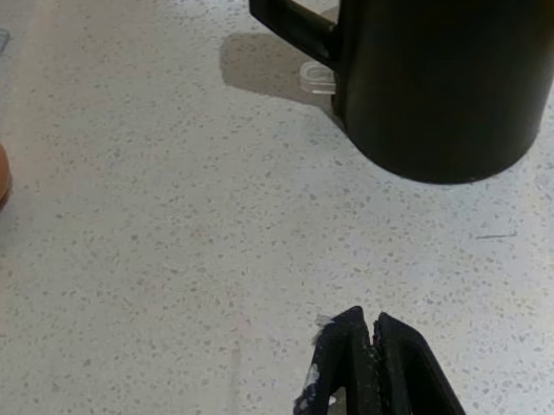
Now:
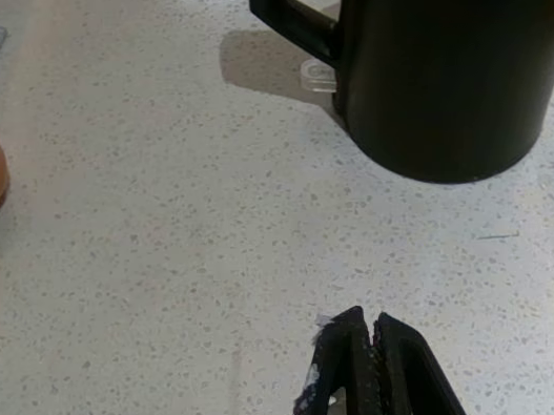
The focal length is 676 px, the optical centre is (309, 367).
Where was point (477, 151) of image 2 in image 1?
[474, 152]
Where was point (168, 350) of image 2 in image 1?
[169, 348]
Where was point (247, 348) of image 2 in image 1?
[247, 346]
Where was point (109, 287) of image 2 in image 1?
[110, 286]
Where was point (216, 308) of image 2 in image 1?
[216, 307]
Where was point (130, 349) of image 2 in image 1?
[131, 347]
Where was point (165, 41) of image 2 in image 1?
[166, 44]
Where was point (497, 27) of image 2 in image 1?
[494, 29]
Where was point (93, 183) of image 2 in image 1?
[94, 183]
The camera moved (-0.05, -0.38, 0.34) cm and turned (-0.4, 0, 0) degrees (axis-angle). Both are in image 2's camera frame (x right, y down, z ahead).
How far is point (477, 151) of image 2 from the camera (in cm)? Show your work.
In image 1: (474, 152)
Lens distortion: small
Without the rotation = (474, 152) rotated by (0.4, 0, 0) degrees = (474, 147)
Shift in y = 147 - 151 = -4 px, too small to triangulate
Depth ~ 40.8 cm
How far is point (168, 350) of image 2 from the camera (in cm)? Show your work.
In image 1: (169, 348)
Lens distortion: small
Without the rotation = (169, 348) rotated by (0.4, 0, 0) degrees = (169, 343)
Shift in y = 343 - 350 = -7 px, too small to triangulate
Depth ~ 38.5 cm
